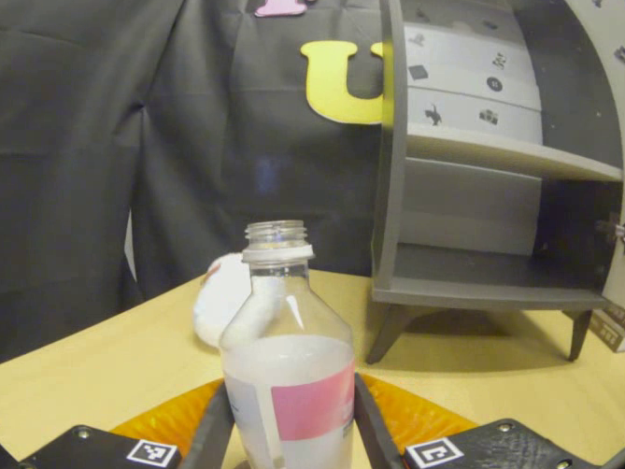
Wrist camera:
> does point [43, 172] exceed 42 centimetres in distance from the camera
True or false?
true
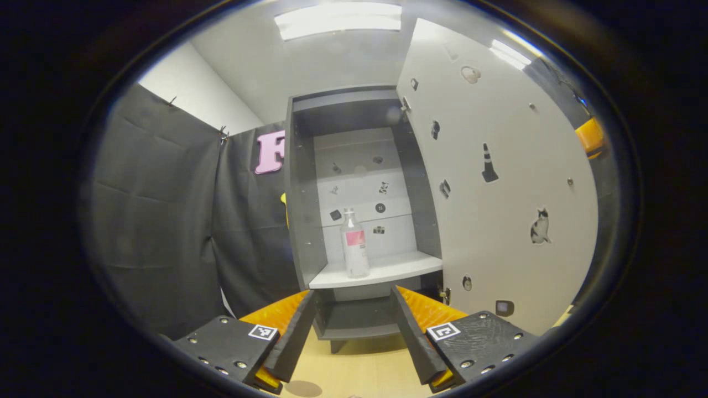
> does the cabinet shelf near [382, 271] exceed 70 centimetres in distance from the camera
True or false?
false
